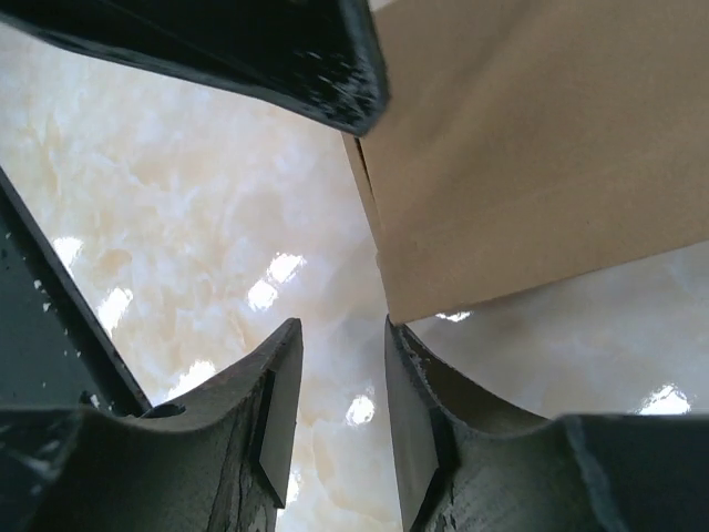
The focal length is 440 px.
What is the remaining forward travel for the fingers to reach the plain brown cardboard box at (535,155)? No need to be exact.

Approximately 2 centimetres.

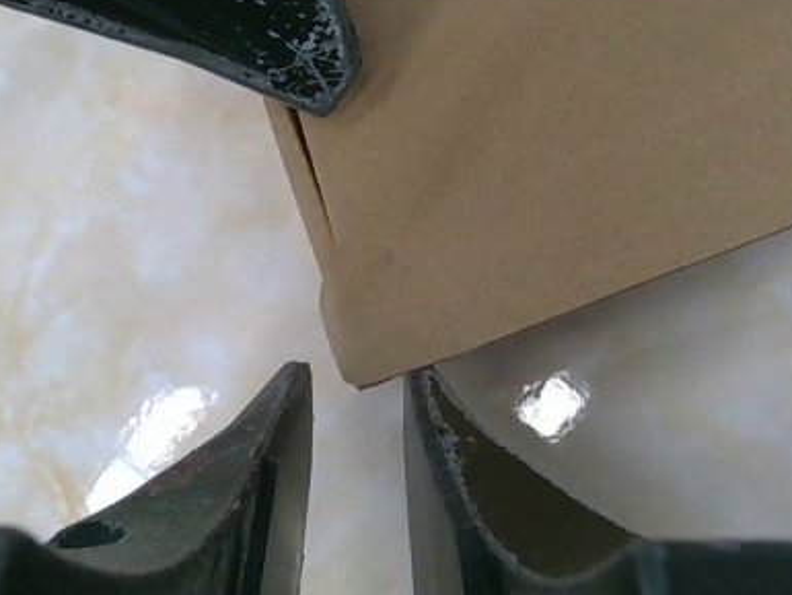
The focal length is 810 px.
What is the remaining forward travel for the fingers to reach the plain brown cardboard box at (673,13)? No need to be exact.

Approximately 5 centimetres.

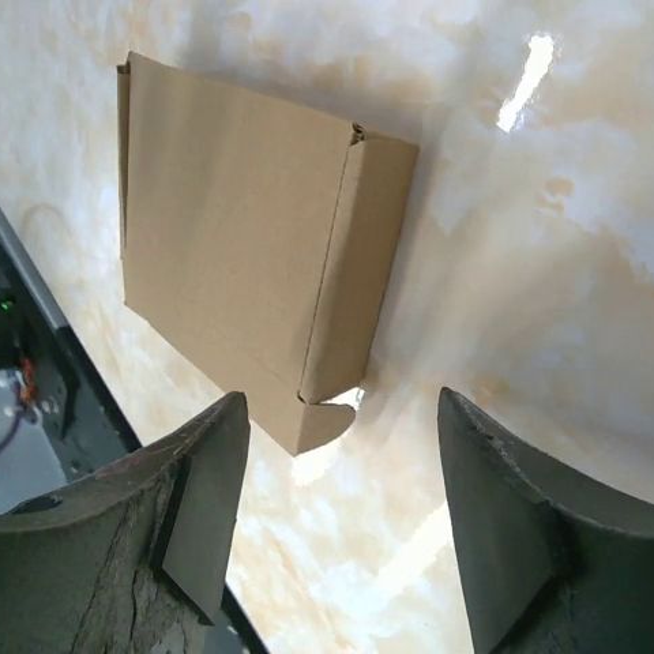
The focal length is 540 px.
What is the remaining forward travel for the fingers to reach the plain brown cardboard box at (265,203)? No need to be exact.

Approximately 5 centimetres.

